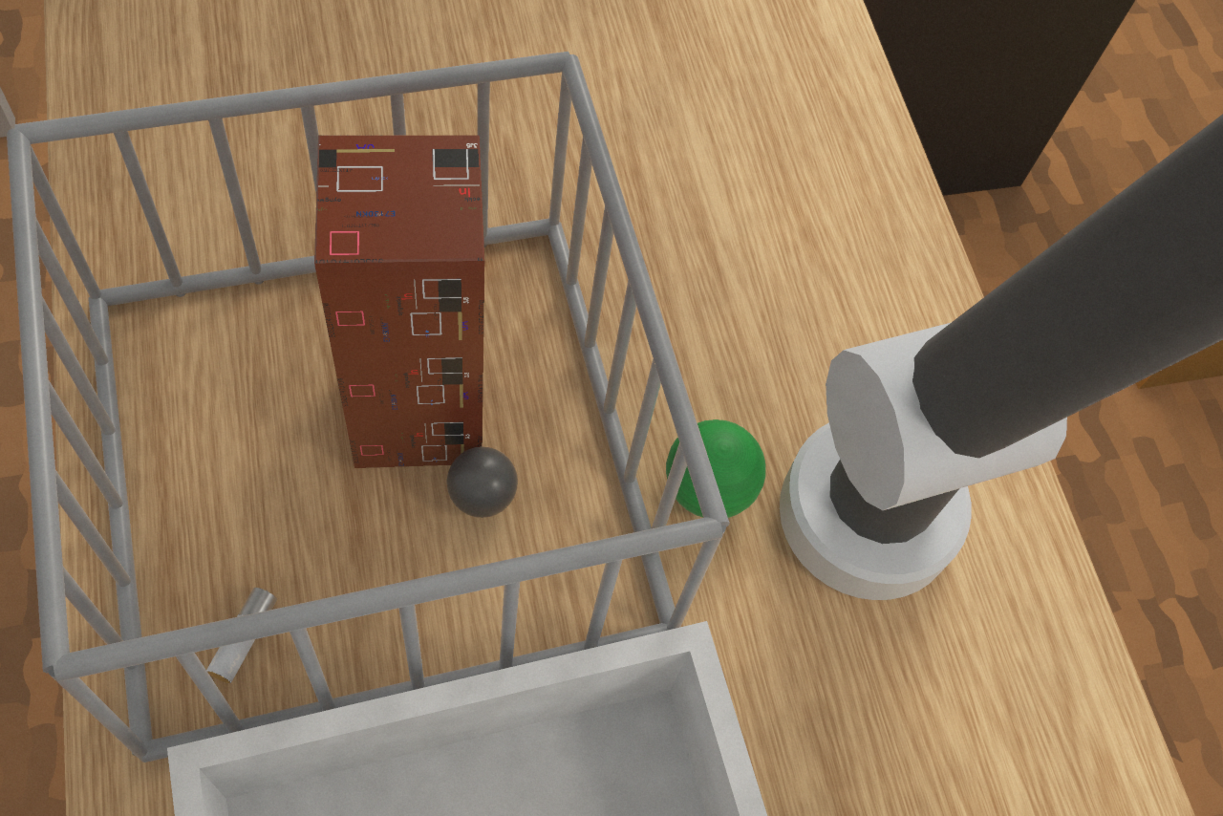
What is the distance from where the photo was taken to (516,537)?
28.48 inches

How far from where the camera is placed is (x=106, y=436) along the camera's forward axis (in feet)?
2.35

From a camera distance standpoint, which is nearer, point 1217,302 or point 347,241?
point 1217,302

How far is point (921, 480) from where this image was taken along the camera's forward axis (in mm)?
593

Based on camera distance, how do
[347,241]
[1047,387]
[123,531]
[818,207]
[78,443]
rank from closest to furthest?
[1047,387]
[347,241]
[78,443]
[123,531]
[818,207]

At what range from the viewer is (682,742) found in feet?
2.22

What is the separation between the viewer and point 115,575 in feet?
2.17

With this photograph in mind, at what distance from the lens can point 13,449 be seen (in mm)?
1655

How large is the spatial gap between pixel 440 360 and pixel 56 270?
205 millimetres

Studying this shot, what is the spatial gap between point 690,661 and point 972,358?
0.683 feet

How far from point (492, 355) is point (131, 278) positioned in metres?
0.23

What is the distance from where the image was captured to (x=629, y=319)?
0.66m

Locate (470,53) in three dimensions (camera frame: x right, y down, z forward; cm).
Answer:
(-9.8, -24.6, 88.6)

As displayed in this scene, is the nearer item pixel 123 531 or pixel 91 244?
pixel 123 531

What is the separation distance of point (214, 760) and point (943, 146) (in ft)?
5.10

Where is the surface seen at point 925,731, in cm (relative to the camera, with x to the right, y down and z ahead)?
(17.1, 17.6, 69.4)

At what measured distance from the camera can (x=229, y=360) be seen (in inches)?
29.84
